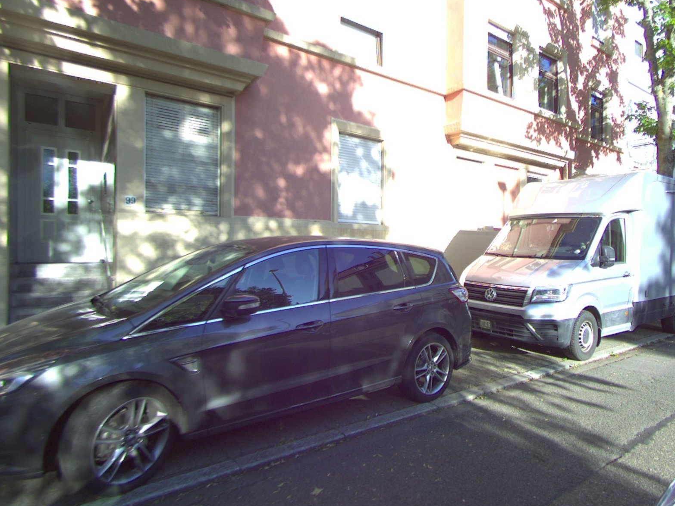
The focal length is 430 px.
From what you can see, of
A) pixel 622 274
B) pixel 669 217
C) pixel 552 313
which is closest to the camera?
pixel 552 313

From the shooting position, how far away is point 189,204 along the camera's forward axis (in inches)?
275

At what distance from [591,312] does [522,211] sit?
2.21m

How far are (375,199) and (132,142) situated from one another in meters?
4.62

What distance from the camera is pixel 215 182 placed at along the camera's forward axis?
23.6 feet

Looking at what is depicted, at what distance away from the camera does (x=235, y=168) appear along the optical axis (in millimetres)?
7213

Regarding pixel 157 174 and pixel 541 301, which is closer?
pixel 541 301

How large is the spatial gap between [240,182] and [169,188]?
111 centimetres

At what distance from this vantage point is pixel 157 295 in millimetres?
3171

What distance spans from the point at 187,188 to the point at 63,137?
2630 mm

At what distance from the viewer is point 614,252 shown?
605 centimetres

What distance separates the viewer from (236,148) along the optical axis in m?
7.19

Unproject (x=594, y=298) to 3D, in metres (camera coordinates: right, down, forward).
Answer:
(3.68, 0.63, 5.94)

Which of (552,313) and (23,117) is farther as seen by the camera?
(23,117)

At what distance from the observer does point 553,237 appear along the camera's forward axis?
780 centimetres

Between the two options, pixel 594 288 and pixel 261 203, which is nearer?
pixel 594 288

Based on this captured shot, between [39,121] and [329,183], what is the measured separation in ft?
16.4

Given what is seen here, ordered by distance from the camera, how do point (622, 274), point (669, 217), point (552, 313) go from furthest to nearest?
point (669, 217), point (622, 274), point (552, 313)

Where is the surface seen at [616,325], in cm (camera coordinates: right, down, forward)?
(431, 107, 643)

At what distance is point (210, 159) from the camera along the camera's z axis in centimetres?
712

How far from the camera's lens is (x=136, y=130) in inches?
253

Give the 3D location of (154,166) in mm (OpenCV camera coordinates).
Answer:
(-2781, -1272, 6660)

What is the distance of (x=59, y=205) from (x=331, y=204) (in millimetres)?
4731
